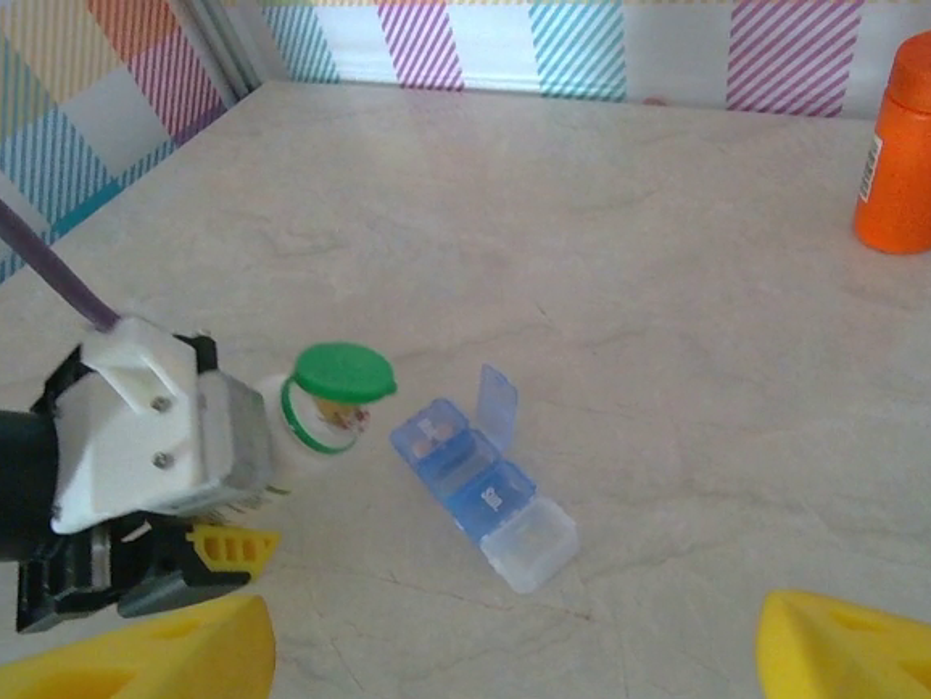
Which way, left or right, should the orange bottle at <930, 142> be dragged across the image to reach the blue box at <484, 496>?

left

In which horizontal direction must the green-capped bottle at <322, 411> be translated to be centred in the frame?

right

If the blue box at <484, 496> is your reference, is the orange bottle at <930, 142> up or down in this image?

up

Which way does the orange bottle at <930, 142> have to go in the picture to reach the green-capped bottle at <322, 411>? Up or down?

down

